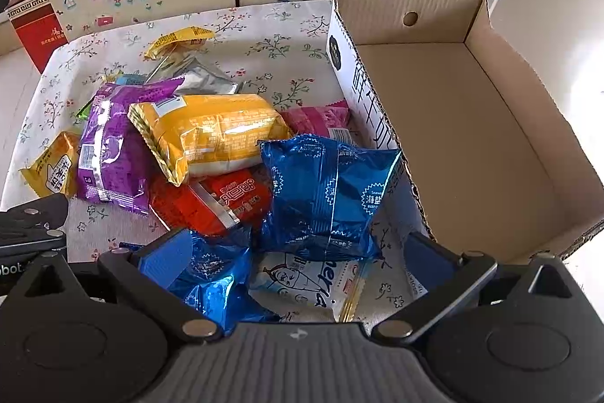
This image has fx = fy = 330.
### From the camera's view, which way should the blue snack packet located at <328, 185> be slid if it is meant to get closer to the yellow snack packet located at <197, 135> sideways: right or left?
left

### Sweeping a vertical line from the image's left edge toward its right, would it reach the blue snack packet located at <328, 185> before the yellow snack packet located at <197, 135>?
no

